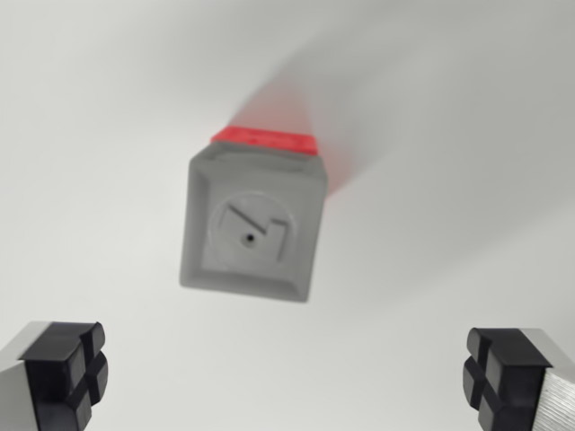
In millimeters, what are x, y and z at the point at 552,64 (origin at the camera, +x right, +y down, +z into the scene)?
(148, -88, 264)

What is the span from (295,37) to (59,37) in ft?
0.44

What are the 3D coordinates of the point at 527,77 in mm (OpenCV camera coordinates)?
(135, -81, 266)

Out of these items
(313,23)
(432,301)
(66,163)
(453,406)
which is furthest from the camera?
(453,406)

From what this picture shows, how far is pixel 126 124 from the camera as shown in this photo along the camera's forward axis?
276mm

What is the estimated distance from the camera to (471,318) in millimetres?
311

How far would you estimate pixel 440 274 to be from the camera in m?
0.30

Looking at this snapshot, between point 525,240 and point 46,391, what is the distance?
0.28 m

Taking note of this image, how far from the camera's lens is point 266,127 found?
275 mm

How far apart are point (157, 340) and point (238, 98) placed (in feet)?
0.58

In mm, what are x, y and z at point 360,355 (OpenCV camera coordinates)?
(46, 97, 321)

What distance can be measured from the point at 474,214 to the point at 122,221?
22.5 cm

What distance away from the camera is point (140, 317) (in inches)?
12.39

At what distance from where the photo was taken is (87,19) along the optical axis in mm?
259

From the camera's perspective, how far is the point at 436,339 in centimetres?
31.7

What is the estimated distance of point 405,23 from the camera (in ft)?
0.85

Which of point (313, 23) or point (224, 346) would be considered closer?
point (313, 23)

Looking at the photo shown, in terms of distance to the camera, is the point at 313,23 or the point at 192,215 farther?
the point at 313,23

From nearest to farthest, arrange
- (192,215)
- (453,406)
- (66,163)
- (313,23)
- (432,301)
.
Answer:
(192,215) < (313,23) < (66,163) < (432,301) < (453,406)

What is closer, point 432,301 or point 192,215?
point 192,215

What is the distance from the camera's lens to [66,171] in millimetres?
285

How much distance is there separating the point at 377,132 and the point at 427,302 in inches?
4.73

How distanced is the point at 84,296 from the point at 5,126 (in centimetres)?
11.9
